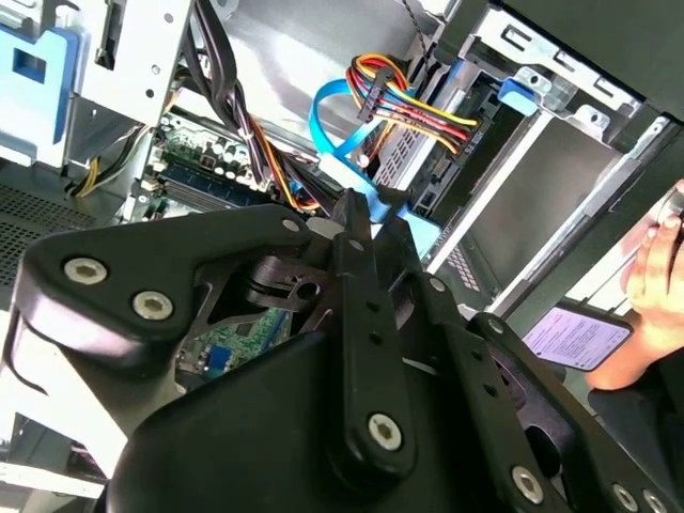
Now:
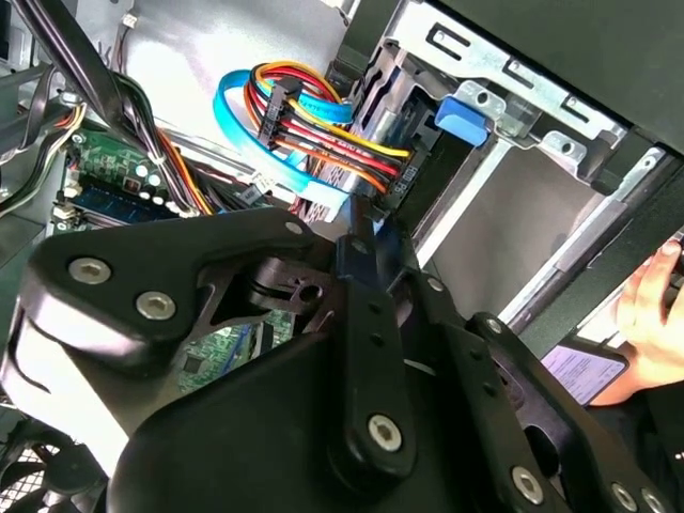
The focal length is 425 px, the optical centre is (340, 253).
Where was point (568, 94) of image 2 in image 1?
[599, 76]
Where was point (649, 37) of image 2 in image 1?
[659, 34]
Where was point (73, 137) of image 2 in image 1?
[161, 120]
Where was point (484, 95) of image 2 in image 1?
[536, 78]
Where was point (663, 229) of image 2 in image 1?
[666, 179]
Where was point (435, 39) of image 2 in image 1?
[507, 35]
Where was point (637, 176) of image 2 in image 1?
[648, 139]
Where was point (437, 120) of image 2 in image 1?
[500, 96]
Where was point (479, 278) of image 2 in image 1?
[513, 235]
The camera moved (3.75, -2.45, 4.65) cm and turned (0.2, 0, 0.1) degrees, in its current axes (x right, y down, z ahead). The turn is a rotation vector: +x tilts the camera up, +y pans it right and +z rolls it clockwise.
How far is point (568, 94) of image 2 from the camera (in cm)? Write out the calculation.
In image 1: (599, 76)
Lens distortion: small
Corrected for the turn = (599, 76) rotated by (-0.2, 0, -0.1) degrees = (598, 77)
Disparity in x = 598 - 568 = 30 px
Pixels from centre = 598 - 340 = 258 px
Depth = (focal length * move right - pixels from centre * move ahead) / disparity = (425 * 3.75 - 258 * 4.65) / 30 = (1593.75 - 1199.7) / 30 = 394.05 / 30 = 13.1 cm
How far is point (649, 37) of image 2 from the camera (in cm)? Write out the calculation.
In image 1: (659, 34)
Lens distortion: small
Corrected for the turn = (659, 34) rotated by (-0.2, 0, -0.1) degrees = (658, 35)
Disparity in x = 658 - 649 = 9 px, too small to triangulate
Estimated depth ~ 11.1 cm
